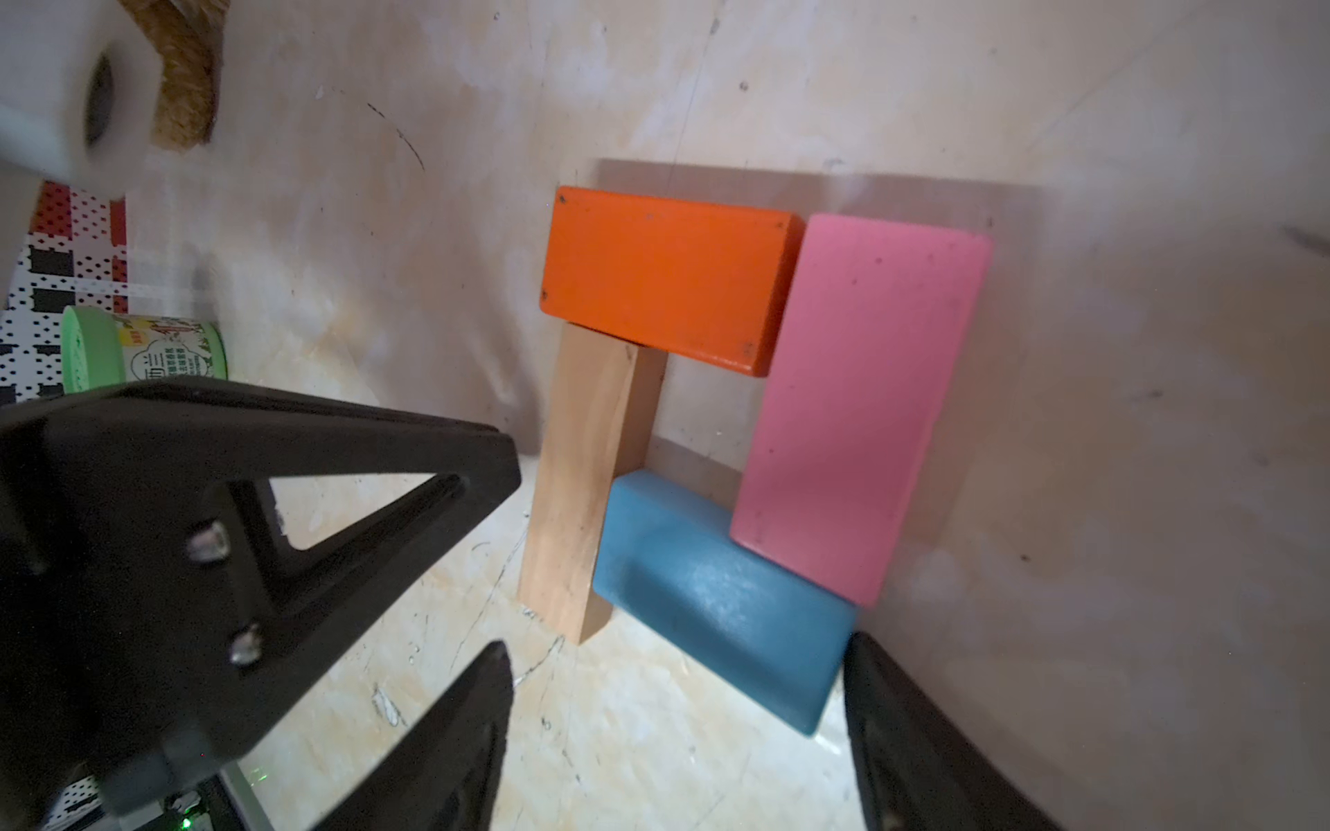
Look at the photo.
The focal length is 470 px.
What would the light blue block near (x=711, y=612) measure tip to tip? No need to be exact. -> about 6 centimetres
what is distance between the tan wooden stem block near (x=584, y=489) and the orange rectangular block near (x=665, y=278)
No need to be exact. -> about 5 centimetres
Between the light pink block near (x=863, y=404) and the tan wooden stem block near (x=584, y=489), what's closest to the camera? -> the light pink block
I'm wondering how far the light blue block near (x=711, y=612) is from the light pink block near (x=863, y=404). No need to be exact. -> about 5 centimetres
